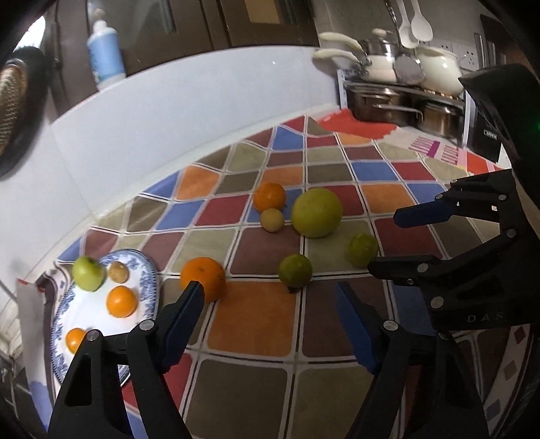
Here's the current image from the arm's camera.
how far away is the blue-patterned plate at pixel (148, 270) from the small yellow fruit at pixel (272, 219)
about 6.0 inches
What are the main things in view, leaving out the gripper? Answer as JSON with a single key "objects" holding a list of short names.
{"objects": ["orange fruits", "green fruits", "small tan fruit", "patterned plate", "tiled surface", "pots", "hanging utensils", "bottle"]}
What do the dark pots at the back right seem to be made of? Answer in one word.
Metal
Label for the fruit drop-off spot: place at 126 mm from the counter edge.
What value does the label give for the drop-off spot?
The label gives 126 mm from the counter edge.
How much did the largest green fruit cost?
Can't tell from the photo.
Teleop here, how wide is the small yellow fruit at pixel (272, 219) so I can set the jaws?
about 1.0 inches
